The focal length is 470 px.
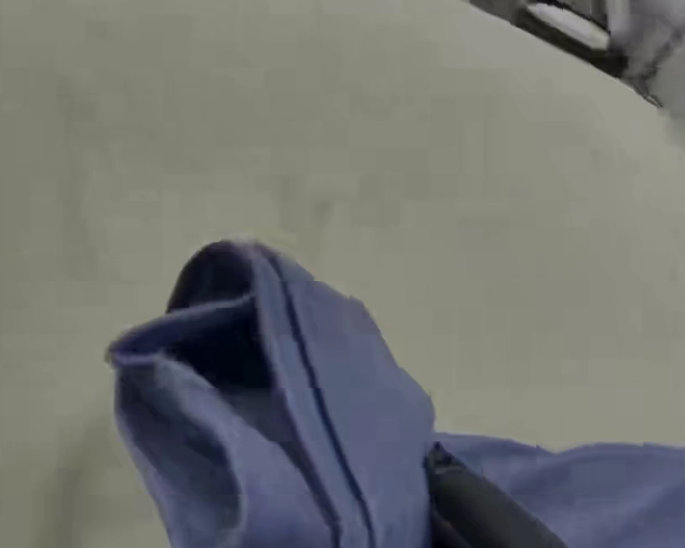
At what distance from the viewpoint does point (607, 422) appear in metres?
0.299

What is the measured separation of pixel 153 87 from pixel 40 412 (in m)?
0.298

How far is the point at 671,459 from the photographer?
288mm

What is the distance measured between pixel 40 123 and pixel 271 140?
19.3cm

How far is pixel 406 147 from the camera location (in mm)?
444

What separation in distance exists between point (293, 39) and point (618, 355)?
1.617 ft

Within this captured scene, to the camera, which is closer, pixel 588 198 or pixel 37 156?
pixel 37 156

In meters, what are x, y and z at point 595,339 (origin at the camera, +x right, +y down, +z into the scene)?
(0.206, 0.058, 0.352)

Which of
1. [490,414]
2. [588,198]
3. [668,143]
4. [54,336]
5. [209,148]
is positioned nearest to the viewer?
[54,336]

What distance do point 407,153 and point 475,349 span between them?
0.691 ft

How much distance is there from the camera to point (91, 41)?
1.324ft

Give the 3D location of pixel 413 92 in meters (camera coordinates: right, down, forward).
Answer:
(0.083, -0.216, 0.532)

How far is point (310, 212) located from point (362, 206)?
46 millimetres

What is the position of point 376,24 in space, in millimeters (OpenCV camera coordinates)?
(48, -376, 648)

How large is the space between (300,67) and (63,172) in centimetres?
28.7

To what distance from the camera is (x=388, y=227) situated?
361 mm

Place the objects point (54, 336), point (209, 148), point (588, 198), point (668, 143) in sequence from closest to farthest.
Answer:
1. point (54, 336)
2. point (209, 148)
3. point (588, 198)
4. point (668, 143)

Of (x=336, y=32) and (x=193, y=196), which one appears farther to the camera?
(x=336, y=32)

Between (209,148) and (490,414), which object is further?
(209,148)

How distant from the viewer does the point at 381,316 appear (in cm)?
30.3

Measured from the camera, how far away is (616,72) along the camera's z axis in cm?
225.6

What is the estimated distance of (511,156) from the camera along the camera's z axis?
50.6 centimetres

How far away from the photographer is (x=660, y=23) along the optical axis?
2.777 m
